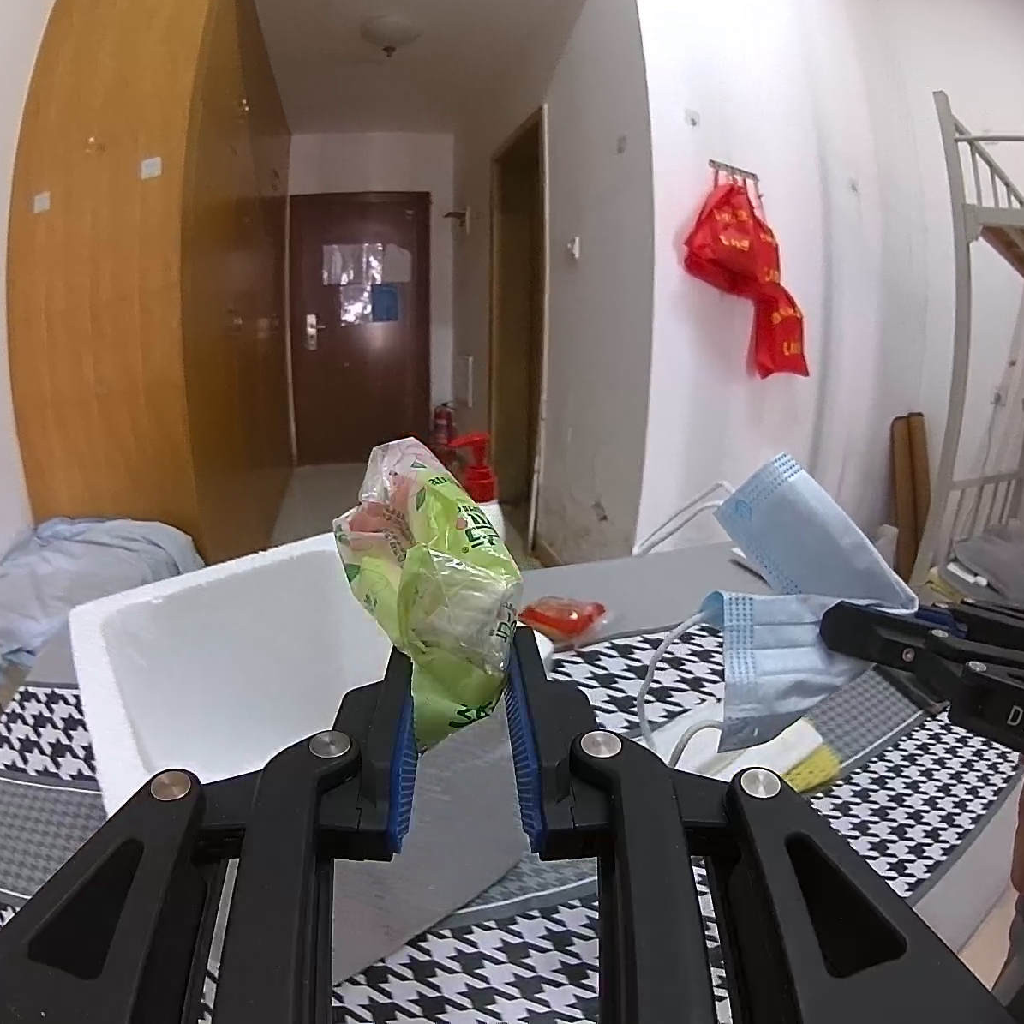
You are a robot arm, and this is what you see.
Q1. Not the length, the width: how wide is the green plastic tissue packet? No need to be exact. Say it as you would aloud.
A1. Three centimetres

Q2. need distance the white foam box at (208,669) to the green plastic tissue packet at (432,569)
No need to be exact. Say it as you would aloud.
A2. Twenty-three centimetres

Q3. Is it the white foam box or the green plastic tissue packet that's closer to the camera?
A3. The green plastic tissue packet

